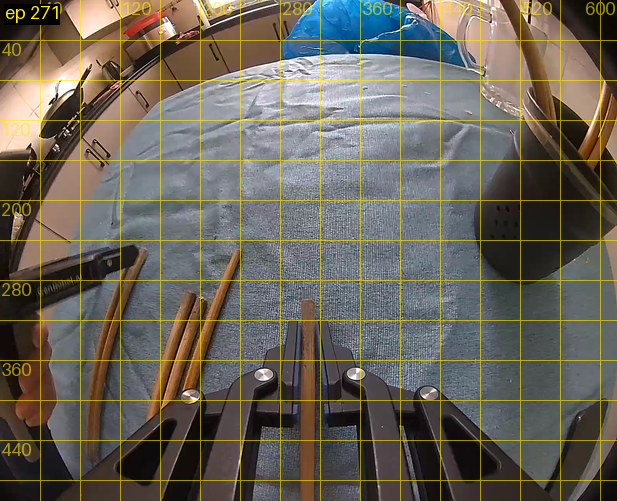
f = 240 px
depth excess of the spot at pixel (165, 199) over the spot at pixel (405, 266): 6.5 cm
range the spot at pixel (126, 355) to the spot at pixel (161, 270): 7.9 cm
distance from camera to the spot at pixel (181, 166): 21.1 cm
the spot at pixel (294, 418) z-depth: 6.5 cm
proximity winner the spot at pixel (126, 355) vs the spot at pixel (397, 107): The spot at pixel (126, 355)
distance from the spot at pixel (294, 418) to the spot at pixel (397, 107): 26.2 cm
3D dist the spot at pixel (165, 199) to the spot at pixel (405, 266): 21.5 cm
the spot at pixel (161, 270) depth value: 16.4 cm
